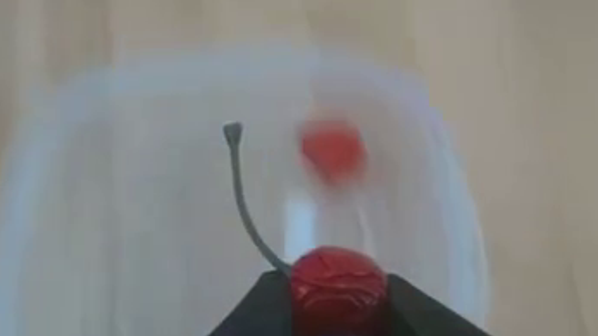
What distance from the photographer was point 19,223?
0.249 m

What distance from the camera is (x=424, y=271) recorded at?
22.8 centimetres

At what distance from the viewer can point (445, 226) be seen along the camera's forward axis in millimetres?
232

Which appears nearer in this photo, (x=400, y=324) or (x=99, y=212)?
(x=400, y=324)

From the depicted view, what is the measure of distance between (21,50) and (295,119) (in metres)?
0.141

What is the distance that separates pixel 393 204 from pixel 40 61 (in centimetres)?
18.1

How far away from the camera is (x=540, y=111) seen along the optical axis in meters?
0.242

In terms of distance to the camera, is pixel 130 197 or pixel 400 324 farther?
pixel 130 197

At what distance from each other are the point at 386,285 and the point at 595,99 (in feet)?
0.618

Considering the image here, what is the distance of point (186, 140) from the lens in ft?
0.827

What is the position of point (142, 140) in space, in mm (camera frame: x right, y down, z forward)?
(-71, -12, 254)

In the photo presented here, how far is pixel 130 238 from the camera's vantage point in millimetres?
242

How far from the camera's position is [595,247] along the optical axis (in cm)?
22.6

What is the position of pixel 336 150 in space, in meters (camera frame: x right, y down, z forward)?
(0.015, -0.006, 0.222)

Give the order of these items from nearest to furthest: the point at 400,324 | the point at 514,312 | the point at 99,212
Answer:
the point at 400,324
the point at 514,312
the point at 99,212

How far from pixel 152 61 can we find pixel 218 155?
0.190ft

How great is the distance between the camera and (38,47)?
27.3cm

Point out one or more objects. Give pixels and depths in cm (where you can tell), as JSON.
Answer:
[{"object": "clear tupperware", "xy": [23, 273]}, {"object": "red cherry", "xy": [340, 288], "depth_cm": 9.7}]
